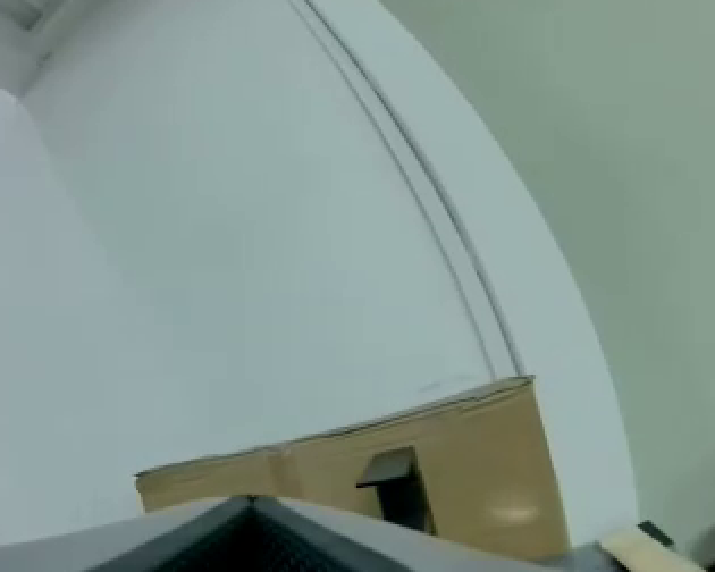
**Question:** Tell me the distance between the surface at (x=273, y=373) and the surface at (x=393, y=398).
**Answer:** roughly 0.171 m

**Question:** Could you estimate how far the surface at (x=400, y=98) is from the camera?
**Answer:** roughly 0.479 m

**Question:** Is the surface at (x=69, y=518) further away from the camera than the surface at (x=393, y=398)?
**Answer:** yep

